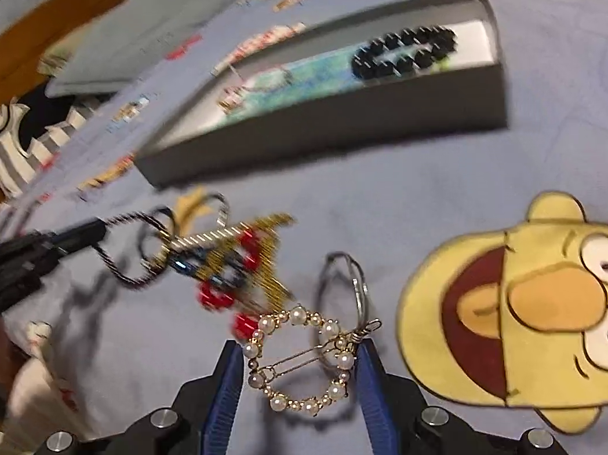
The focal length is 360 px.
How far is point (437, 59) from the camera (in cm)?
21.0
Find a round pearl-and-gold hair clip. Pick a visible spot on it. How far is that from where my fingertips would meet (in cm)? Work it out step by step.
Where the fingertips would meet: pixel (298, 363), depth ~ 12.9 cm
Round pearl-and-gold hair clip: pixel (337, 345), depth ~ 12.6 cm
Forward = object depth - fingertip depth = 12.6 - 12.9 = -0.3 cm
Right of the fingertips ~ 1.4 cm
Down from the fingertips ~ -0.7 cm
Distance = sqrt(forward**2 + right**2 + down**2) = sqrt((-0.3)**2 + 1.4**2 + (-0.7)**2) = 1.6 cm
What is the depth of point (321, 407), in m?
0.12
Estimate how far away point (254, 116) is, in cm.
19.5
